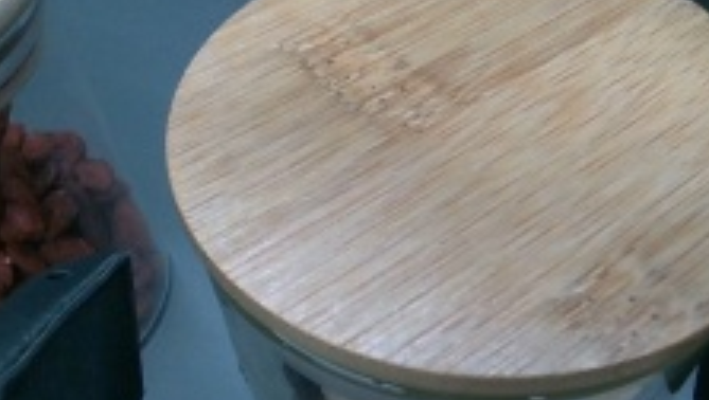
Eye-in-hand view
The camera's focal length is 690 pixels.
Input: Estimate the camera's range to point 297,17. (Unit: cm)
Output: 8.9 centimeters
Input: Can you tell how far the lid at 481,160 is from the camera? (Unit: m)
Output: 0.071 meters
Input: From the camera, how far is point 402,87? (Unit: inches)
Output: 3.1 inches
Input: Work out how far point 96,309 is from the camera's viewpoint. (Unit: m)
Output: 0.080 meters
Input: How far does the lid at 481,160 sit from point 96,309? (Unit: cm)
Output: 4.7 centimeters
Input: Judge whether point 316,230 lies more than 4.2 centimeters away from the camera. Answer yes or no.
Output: yes
